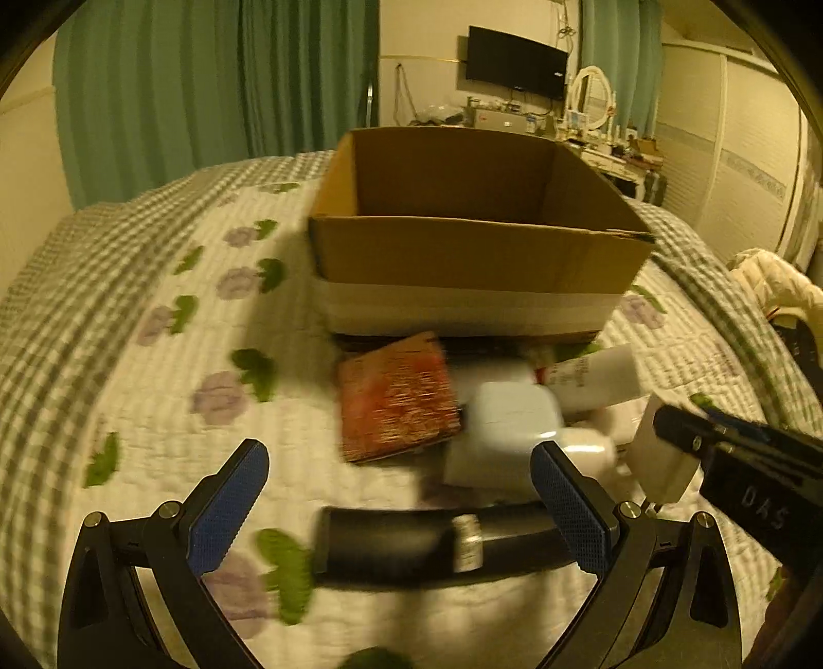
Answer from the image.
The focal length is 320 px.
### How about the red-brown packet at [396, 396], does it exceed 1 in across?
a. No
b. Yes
b. Yes

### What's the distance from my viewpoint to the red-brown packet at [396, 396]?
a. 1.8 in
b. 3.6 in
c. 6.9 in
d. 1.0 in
c. 6.9 in

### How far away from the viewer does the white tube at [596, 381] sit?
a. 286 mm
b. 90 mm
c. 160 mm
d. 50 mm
c. 160 mm

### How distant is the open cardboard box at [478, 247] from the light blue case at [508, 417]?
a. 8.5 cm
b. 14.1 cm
a. 8.5 cm

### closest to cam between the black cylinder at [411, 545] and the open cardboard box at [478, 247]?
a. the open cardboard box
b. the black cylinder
b. the black cylinder

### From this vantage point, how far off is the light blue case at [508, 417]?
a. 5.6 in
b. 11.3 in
a. 5.6 in

